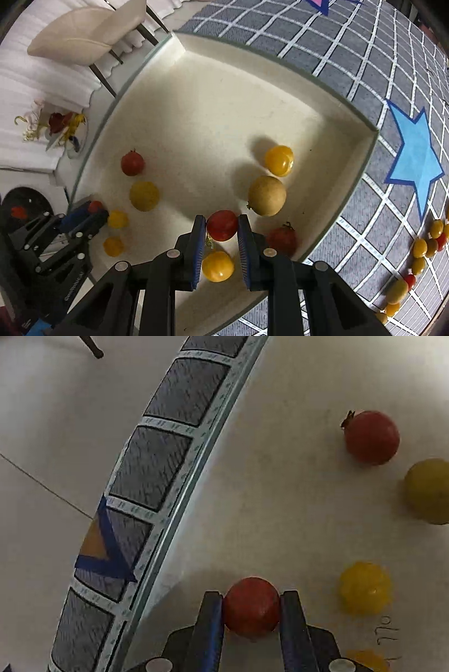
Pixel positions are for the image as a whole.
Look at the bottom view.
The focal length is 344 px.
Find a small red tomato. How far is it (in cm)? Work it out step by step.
Position in the image: (252, 607)
Edges: (251, 576), (251, 638)
Size in pixels = 638 - 576 = 62 px
Actual size ≈ 2.1 cm
Depth = focal length · actual size / size in pixels = 344 · 2.1 / 62 = 11.7 cm
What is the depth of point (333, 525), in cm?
13.1
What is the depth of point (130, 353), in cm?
80.2
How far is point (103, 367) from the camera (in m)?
0.798
